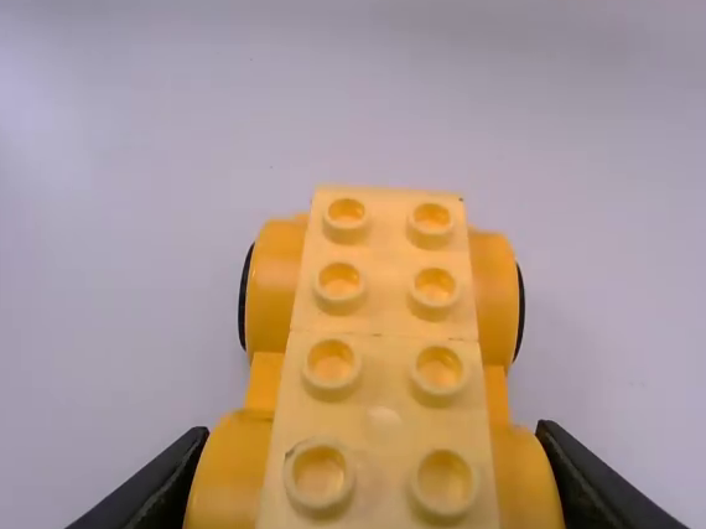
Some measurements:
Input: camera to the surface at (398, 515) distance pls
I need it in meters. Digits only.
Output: 0.063
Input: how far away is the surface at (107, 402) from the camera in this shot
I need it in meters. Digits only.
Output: 0.111
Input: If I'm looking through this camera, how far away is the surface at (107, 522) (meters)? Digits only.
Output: 0.061
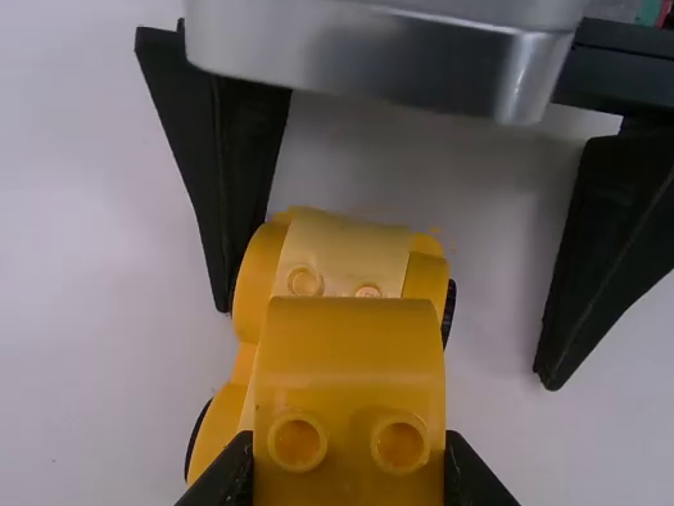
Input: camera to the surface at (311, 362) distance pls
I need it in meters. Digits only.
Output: 0.085
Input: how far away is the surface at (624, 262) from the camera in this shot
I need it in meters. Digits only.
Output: 0.119
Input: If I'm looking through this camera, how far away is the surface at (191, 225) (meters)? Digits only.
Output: 0.171
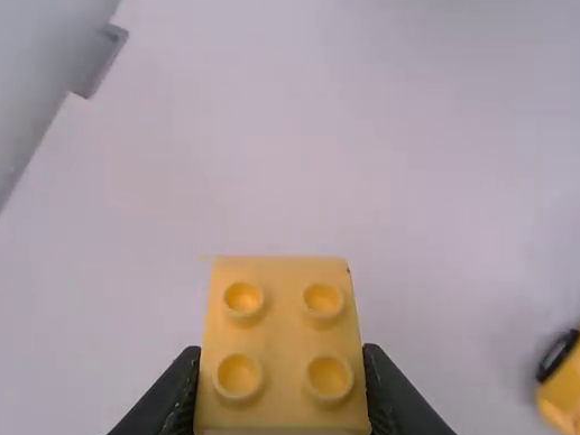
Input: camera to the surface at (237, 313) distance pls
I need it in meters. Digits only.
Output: 0.090
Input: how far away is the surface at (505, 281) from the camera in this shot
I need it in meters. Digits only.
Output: 0.208
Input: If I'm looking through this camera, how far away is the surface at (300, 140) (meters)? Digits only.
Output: 0.266
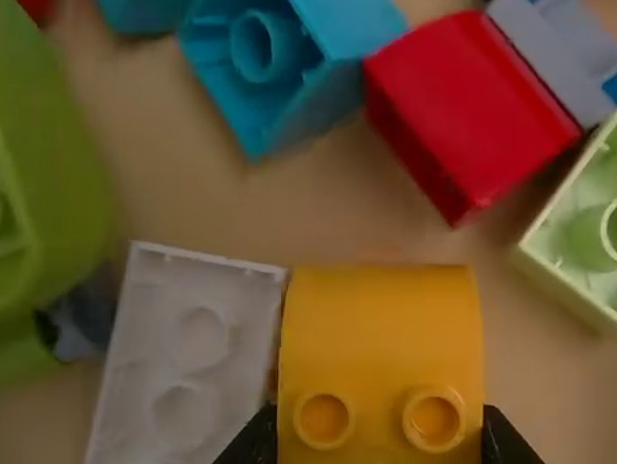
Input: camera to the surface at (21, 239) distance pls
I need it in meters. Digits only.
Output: 0.102
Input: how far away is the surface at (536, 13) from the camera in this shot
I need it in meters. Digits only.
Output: 0.102
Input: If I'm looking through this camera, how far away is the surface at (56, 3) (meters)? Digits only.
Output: 0.134
